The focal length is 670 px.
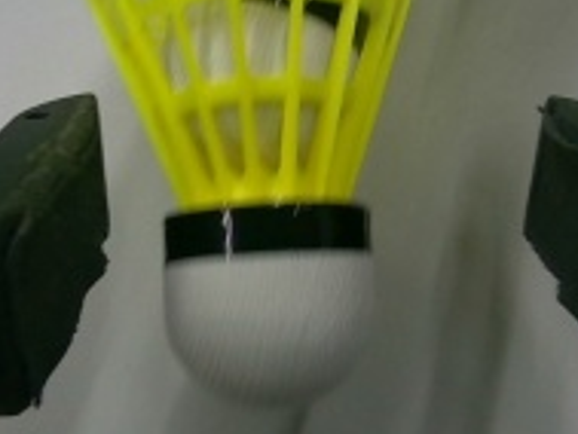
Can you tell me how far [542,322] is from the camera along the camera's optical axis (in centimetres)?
11.3

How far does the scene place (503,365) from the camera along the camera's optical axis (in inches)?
4.37

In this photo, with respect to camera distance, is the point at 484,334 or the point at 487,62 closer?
the point at 484,334

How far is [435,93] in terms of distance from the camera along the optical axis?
136mm

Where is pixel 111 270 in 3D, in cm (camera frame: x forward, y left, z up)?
(13.1, 3.5, -1.0)

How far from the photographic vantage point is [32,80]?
0.514ft

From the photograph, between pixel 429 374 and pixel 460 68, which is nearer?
pixel 429 374

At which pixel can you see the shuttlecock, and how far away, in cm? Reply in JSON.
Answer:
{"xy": [270, 181], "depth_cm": 8.5}

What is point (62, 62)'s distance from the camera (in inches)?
6.22

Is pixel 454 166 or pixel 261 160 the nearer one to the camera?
pixel 261 160

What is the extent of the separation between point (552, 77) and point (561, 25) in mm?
14

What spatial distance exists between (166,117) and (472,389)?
0.065m

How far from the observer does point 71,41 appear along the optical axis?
0.528 feet

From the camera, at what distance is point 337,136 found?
87 mm

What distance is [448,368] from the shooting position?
0.112 m

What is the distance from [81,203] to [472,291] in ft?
0.222

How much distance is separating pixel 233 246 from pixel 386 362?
4.6cm

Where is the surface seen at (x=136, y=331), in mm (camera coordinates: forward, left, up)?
(124, 28, -21)
